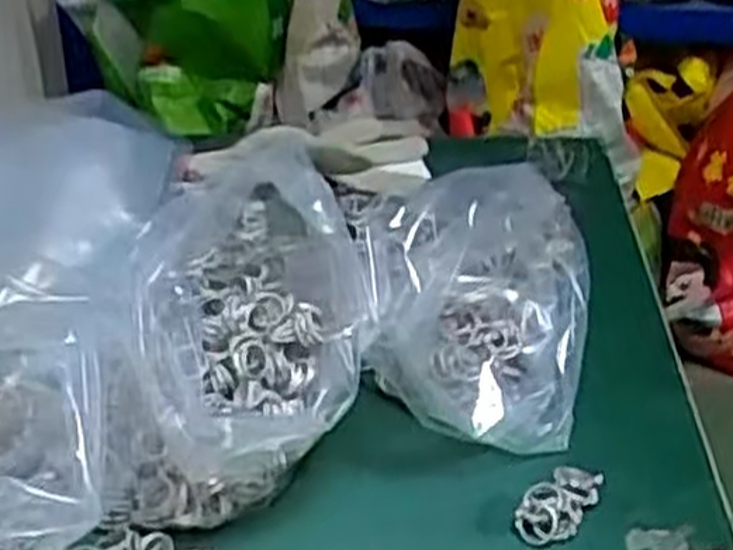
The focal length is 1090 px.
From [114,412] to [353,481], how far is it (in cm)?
12.3

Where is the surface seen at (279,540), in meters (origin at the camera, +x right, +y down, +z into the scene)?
(-0.041, 0.125, 0.513)

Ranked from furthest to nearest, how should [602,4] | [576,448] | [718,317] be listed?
[718,317], [602,4], [576,448]

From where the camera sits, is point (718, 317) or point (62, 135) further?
point (718, 317)

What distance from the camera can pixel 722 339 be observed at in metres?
1.900

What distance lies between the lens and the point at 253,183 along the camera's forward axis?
2.459ft

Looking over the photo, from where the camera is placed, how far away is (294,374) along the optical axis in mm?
544

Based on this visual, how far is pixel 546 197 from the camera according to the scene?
0.774 meters

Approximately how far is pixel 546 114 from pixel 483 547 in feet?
4.196

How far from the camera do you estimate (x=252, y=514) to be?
0.522 meters

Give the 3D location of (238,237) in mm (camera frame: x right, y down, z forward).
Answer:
(-87, -26, 749)

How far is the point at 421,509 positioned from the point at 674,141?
5.143 feet

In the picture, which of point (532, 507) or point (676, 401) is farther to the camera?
point (676, 401)

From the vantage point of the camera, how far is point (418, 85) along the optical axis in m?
2.029

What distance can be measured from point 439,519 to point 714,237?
4.586ft

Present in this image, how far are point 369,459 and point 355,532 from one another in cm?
4.9

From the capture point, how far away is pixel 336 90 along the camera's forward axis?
5.986 ft

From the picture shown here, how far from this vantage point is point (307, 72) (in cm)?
177.2

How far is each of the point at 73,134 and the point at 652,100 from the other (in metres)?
1.374

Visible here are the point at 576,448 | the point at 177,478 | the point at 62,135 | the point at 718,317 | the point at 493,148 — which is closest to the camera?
the point at 177,478

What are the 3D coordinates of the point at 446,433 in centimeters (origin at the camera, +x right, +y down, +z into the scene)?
(4.2, 8.2, 56.2)

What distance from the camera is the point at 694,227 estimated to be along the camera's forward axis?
183.0cm
